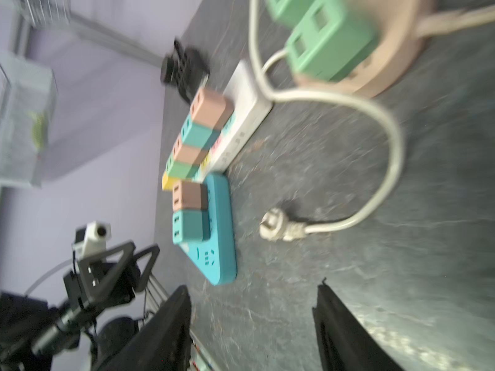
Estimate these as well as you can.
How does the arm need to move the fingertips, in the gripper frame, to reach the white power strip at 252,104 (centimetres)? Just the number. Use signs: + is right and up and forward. [+0.1, +5.3, +20.0]
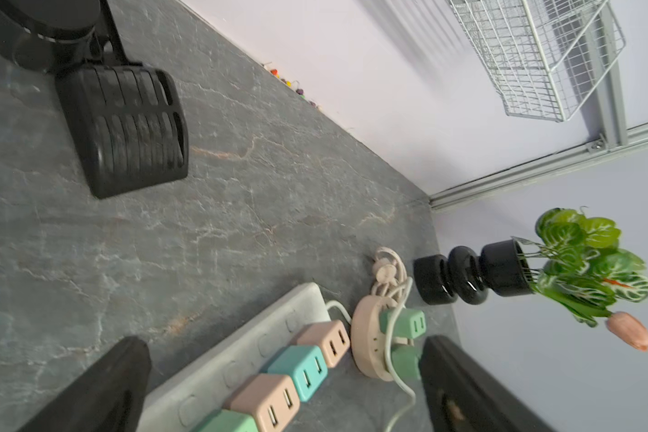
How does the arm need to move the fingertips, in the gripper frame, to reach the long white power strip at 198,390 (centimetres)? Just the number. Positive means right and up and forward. [-6.2, -15.4, +7.9]
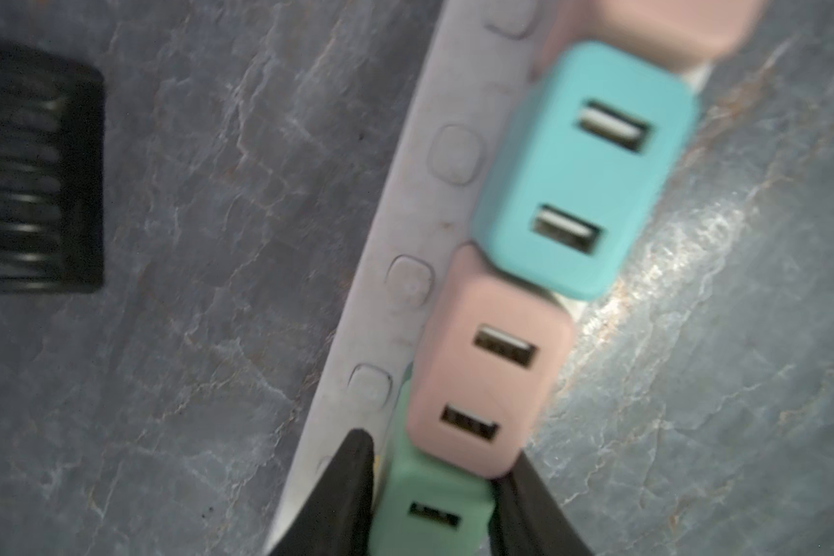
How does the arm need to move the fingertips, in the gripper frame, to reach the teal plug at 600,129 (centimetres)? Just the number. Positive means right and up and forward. [+2.9, +8.2, -0.6]
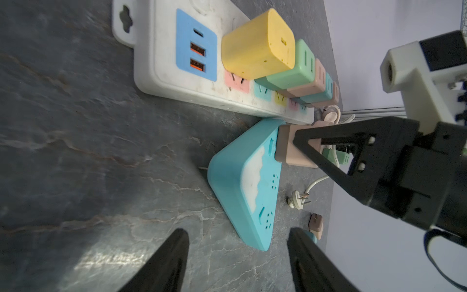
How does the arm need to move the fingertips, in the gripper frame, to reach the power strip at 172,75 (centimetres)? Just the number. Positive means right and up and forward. [-3.7, +7.8, +4.2]
